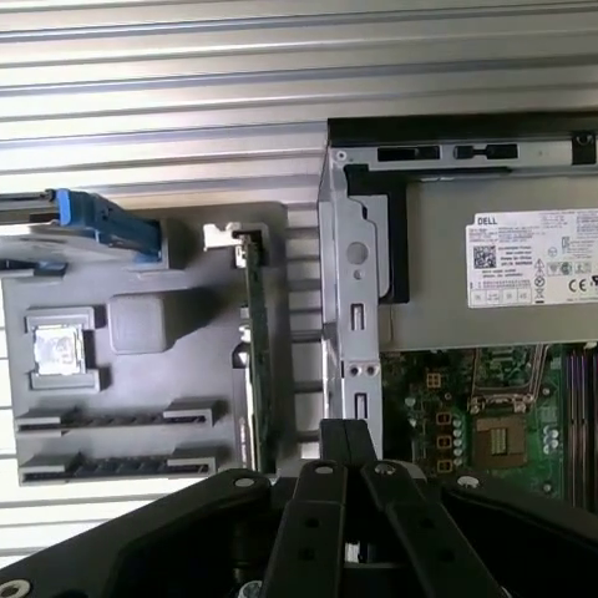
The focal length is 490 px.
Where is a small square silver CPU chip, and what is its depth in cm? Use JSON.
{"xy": [56, 343], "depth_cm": 35.7}
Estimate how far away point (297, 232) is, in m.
0.373
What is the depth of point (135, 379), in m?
0.370
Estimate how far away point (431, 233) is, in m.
0.221
